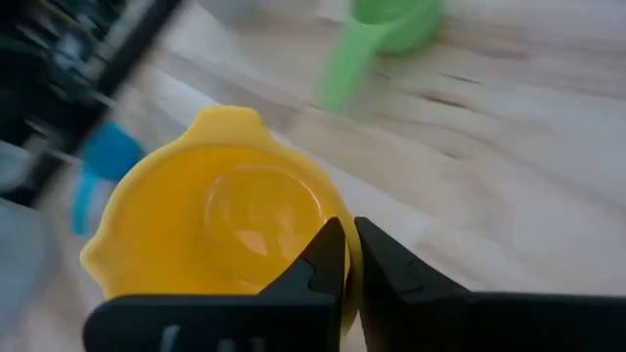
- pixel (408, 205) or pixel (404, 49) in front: Pixel (408, 205)
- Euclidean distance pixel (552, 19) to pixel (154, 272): 0.280 meters
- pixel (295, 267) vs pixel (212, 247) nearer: Pixel (295, 267)
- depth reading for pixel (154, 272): 0.112 meters
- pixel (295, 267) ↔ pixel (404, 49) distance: 0.236 meters
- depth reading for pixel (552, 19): 0.214 meters
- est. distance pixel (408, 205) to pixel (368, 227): 0.126 meters
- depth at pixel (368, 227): 0.095 meters
